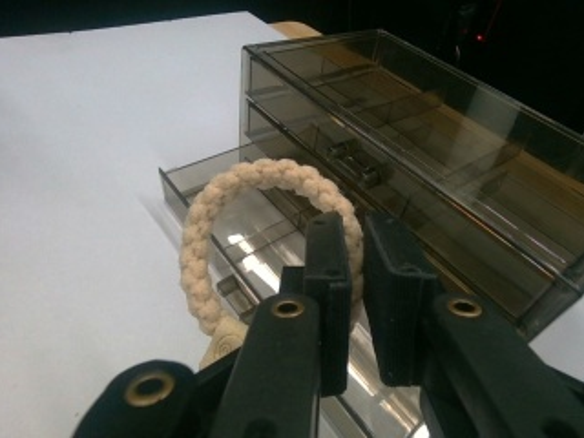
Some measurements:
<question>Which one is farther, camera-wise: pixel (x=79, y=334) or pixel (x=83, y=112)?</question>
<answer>pixel (x=83, y=112)</answer>
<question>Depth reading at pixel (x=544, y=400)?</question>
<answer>4.8 cm</answer>
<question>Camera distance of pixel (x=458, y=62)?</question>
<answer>166.2 cm</answer>
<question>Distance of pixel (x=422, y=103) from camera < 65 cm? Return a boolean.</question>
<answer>true</answer>
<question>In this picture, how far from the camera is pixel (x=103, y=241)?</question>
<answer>26.5 cm</answer>
